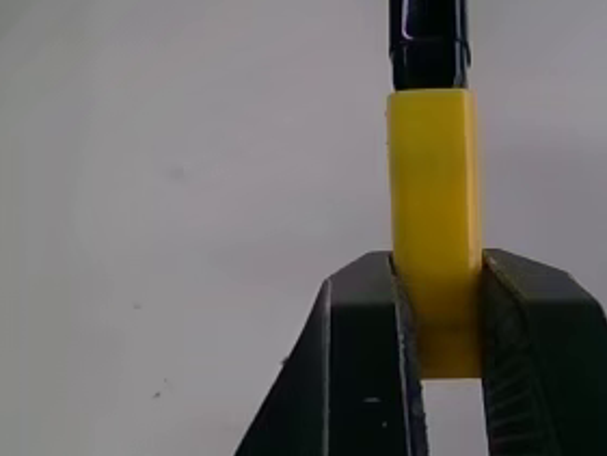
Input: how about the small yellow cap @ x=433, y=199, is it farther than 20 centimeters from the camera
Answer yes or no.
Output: no
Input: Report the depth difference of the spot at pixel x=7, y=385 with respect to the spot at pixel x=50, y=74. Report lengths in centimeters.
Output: I'd say -3.0 centimeters.
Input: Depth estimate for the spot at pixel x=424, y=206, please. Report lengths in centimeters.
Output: It's about 9.5 centimeters away.
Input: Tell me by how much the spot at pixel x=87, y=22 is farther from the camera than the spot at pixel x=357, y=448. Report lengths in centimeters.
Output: The spot at pixel x=87, y=22 is farther by 13.9 centimeters.
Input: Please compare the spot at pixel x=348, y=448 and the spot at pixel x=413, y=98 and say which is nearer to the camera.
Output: The spot at pixel x=348, y=448 is in front.
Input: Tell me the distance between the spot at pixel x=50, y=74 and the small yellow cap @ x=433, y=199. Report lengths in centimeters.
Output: Estimated: 12.8 centimeters.
